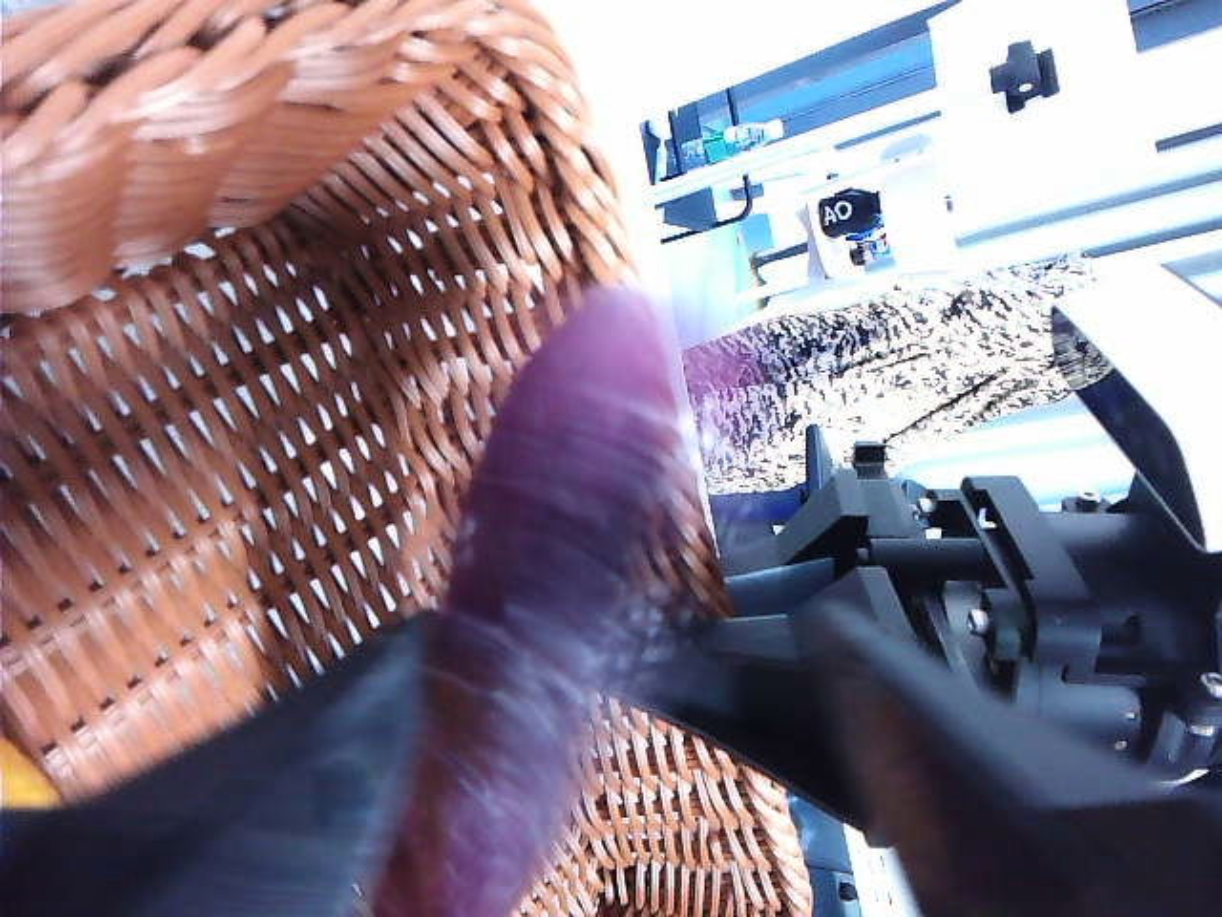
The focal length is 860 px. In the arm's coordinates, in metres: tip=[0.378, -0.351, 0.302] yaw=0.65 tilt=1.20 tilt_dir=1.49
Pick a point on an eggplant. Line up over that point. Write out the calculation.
Eggplant: pixel (552, 575)
Where the gripper would land: (110, 703)
Offset right in the image ~ 0.001 m
Offset up in the image ~ 0.011 m
Image right, in the arm's axes = (cos(yaw), sin(yaw)) = (cos(0.65), sin(0.65)) = (0.796, 0.605)
Image up, in the arm's axes = (-sin(yaw), cos(yaw)) = (-0.605, 0.796)
Move = offset right * image right + offset up * image up = 0.001 * (0.796, 0.605) + 0.011 * (-0.605, 0.796) = (-0.006, 0.009) m
Goal = tip + move = (0.378, -0.351) + (-0.006, 0.009) = (0.372, -0.342) m
Length of the move = sqrt((-0.006)**2 + 0.009**2) = 0.011 m
Lined up before the move (within 0.02 m)? 0.011 < 0.02, so yes
